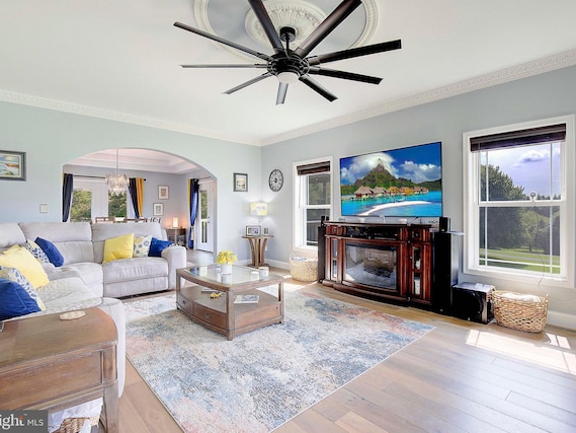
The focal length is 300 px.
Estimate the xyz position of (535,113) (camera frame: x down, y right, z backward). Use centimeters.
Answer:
(-109, 261, -306)

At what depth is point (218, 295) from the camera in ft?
11.1

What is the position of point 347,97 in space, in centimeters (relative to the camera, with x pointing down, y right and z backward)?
(-163, 83, -410)

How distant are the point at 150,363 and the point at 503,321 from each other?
132 inches

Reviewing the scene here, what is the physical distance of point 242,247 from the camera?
6478 mm

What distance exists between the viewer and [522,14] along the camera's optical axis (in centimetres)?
228

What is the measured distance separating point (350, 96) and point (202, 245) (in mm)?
6676

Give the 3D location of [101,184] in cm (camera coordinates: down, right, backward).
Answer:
(-89, -511, -853)

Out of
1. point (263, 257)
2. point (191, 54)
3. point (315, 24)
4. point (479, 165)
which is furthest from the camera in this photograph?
point (263, 257)

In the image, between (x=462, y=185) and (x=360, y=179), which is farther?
(x=360, y=179)

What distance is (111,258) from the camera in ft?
14.3

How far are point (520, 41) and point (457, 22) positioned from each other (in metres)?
0.78

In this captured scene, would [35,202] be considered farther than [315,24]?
Yes

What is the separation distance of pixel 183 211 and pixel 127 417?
8.72 meters

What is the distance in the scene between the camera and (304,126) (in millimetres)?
5519

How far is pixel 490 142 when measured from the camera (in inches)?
133

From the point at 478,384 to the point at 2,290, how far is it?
9.48 ft

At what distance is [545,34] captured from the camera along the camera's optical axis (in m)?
2.55

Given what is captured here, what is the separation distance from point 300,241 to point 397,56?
3.75 metres

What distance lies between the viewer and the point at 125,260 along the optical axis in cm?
425

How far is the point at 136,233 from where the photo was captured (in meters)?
4.85

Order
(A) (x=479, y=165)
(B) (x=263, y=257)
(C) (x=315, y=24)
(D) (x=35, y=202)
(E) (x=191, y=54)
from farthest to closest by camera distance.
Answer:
(B) (x=263, y=257), (D) (x=35, y=202), (A) (x=479, y=165), (E) (x=191, y=54), (C) (x=315, y=24)
